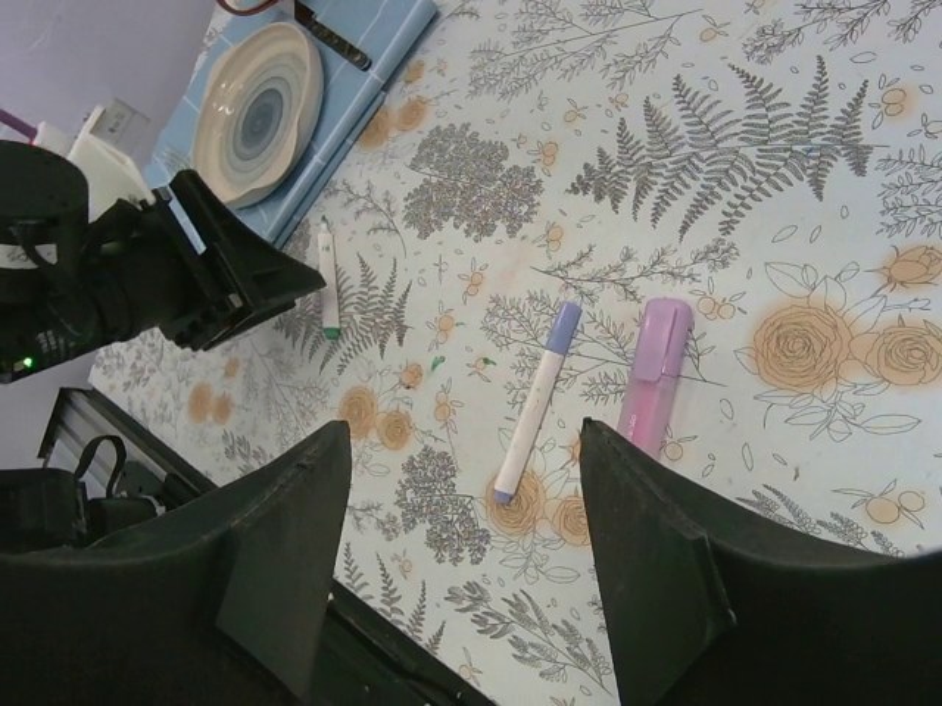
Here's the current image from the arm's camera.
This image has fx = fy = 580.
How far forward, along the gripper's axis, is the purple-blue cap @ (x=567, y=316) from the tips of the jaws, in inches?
6.0
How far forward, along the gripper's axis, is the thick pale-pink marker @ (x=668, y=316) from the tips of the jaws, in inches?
4.8
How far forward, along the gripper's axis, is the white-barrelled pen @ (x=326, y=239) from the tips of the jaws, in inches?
12.0
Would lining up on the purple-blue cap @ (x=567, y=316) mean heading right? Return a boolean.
True
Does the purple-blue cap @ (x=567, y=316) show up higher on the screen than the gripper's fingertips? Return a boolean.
True
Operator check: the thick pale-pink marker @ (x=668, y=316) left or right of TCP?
right
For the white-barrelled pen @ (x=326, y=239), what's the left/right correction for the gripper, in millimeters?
122 to the left
